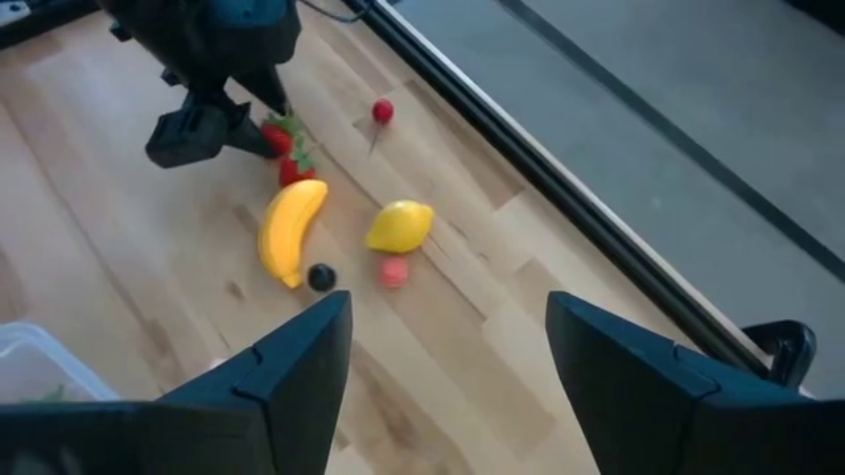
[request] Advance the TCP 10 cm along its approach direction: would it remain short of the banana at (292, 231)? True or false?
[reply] True
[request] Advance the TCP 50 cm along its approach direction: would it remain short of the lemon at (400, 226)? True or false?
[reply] False
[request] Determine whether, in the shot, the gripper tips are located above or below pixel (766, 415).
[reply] The gripper tips appear above pixel (766, 415) in the shot.
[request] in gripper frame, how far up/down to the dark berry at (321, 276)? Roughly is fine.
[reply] The gripper should go 10 cm down.
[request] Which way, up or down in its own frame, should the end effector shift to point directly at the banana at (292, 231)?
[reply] It's down.
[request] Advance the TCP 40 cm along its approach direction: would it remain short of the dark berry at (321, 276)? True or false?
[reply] False
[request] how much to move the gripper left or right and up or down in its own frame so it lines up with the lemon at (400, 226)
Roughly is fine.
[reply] It's 3 cm left and 6 cm down.
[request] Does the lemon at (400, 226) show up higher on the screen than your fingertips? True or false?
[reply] True.
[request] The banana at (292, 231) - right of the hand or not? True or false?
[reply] False
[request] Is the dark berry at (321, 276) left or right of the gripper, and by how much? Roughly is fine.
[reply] Something like 9 cm left.
